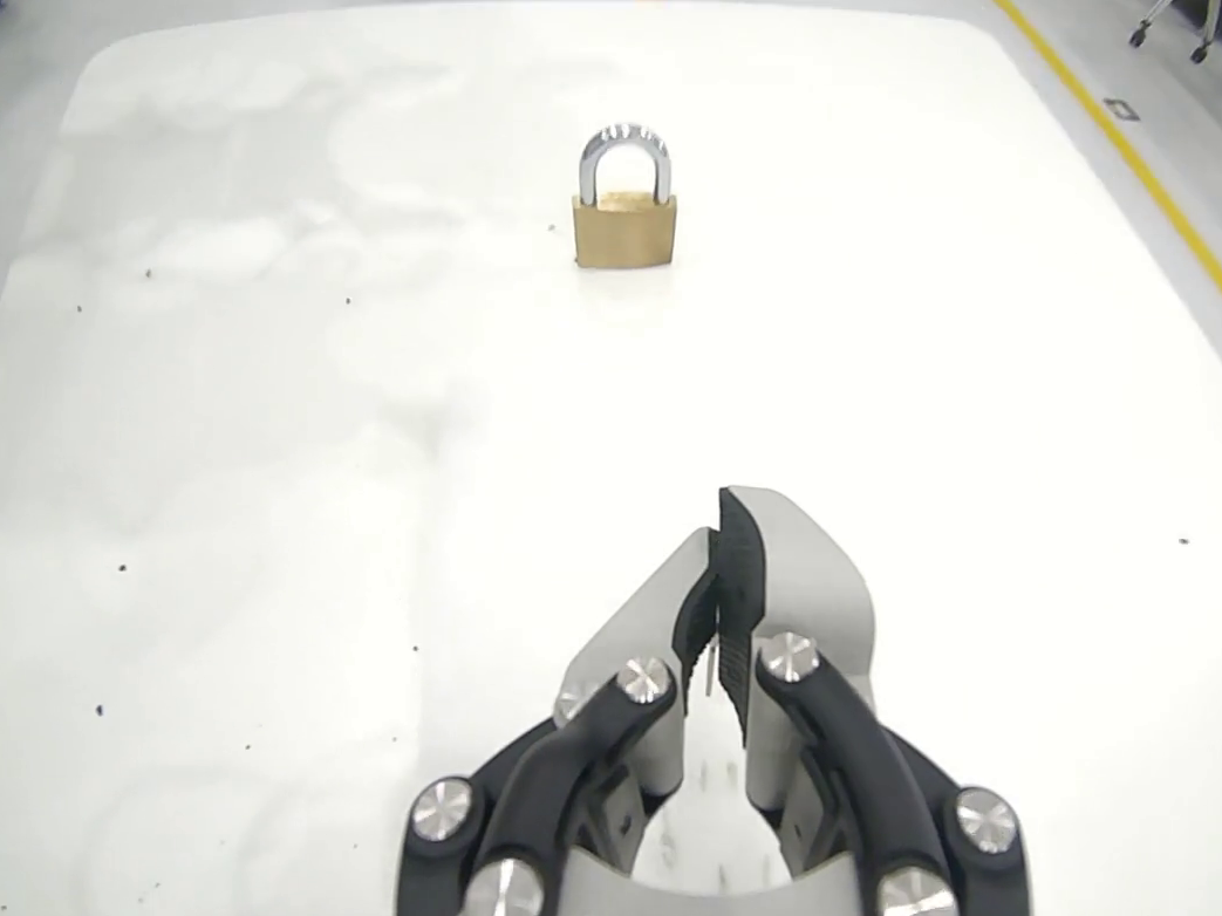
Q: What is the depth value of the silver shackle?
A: 216 millimeters from the camera.
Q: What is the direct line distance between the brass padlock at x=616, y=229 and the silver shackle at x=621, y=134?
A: Somewhere around 37 millimeters.
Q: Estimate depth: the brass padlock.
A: Close to 245 millimeters.
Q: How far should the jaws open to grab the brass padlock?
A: Close to 42 millimeters.
